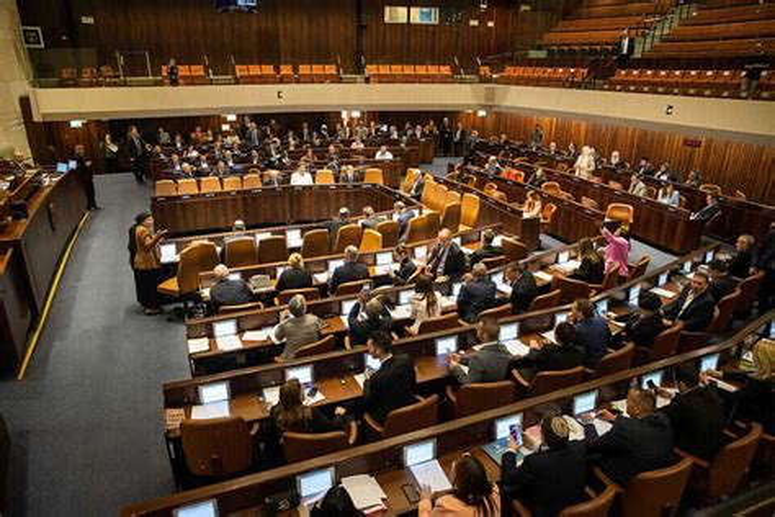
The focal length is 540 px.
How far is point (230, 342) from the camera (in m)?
5.36
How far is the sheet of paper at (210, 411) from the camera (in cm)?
428.9
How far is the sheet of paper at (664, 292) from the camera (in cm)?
660.2
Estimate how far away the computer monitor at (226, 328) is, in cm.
549.4
